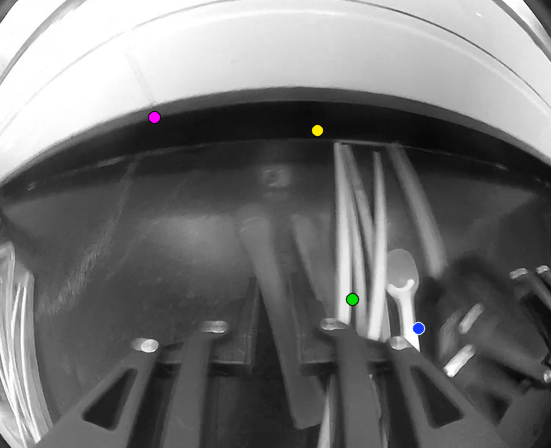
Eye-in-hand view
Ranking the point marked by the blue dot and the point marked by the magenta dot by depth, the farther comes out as the point marked by the magenta dot.
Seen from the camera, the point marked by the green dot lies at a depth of 12.0 cm.
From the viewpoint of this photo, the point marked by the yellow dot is 16.7 cm away.
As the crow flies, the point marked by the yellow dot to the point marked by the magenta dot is 13.4 cm.
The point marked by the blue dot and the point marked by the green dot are 5.7 cm apart.
